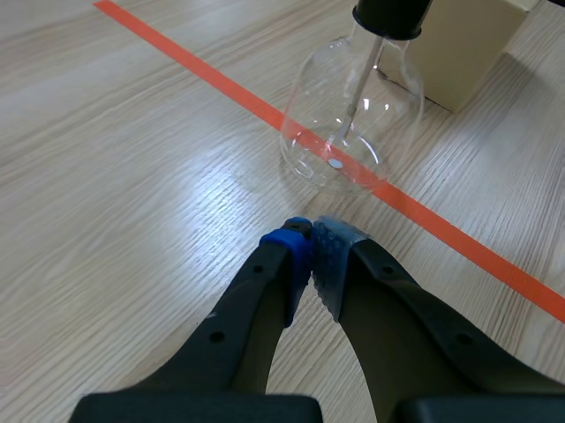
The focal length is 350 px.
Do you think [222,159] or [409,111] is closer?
[409,111]

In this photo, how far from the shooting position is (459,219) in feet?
0.893

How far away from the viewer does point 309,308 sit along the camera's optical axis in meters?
0.215

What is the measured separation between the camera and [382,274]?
8.9 cm

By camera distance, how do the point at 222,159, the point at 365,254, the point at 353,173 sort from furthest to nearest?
1. the point at 222,159
2. the point at 353,173
3. the point at 365,254

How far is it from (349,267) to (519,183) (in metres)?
0.278

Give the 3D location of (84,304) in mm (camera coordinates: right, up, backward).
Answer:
(-116, -50, -199)

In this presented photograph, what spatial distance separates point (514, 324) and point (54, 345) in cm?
28.0

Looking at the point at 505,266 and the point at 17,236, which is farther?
the point at 505,266

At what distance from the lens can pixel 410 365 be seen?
7.5 centimetres

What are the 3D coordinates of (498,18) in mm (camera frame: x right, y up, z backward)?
(172, 163, -278)

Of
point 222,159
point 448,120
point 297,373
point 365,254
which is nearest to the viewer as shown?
point 365,254

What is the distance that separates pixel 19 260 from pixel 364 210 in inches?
9.04

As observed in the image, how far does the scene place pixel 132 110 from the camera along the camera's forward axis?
0.288 meters

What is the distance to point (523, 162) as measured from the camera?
0.320m

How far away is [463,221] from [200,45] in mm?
299

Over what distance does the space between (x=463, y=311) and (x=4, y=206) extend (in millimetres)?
310

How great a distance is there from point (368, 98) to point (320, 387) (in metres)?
0.170

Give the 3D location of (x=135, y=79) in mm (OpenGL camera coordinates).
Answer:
(-134, 125, -309)

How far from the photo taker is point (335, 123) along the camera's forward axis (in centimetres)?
21.7

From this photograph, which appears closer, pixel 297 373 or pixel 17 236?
pixel 297 373

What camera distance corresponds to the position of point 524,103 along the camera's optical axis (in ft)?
1.229

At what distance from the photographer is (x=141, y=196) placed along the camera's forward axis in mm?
243
